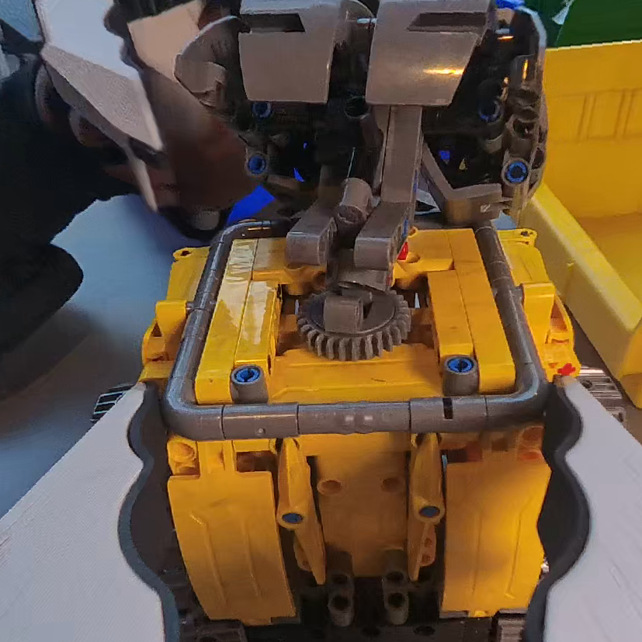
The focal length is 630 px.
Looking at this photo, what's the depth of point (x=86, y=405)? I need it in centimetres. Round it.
about 32 centimetres
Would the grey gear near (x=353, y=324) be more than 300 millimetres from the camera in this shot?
no
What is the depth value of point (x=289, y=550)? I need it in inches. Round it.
about 6 inches
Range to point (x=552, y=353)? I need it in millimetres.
about 148 millimetres
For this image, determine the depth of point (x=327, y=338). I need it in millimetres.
about 144 millimetres
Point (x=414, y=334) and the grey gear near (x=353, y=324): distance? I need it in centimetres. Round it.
about 2 centimetres
